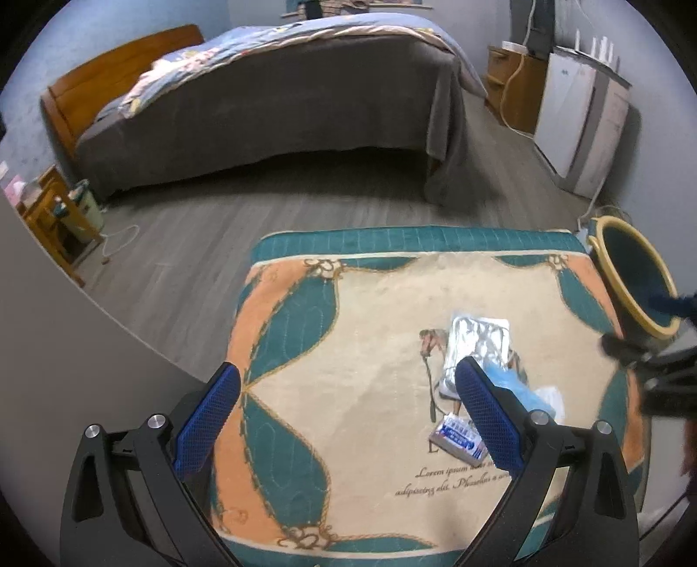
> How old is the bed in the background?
The photo doesn't show how old the bed is, so I can't tell.
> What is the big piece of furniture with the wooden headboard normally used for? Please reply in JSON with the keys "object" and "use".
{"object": "bed", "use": "sleeping or resting"}
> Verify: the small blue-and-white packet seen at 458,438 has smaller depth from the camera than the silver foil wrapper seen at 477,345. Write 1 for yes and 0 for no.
1
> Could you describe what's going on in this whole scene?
A two-fingered gripper with blue pads reaches over a surface with a cream, green and orange patterned covering, where a few small items lie together. Behind it is a bedroom with a bed, some wooden furniture and a grey wood-look floor.
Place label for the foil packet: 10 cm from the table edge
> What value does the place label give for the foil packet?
10 cm
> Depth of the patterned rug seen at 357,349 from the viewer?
10.6 inches
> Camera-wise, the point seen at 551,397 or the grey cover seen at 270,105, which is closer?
The point seen at 551,397
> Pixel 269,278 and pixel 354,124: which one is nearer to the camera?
Pixel 269,278
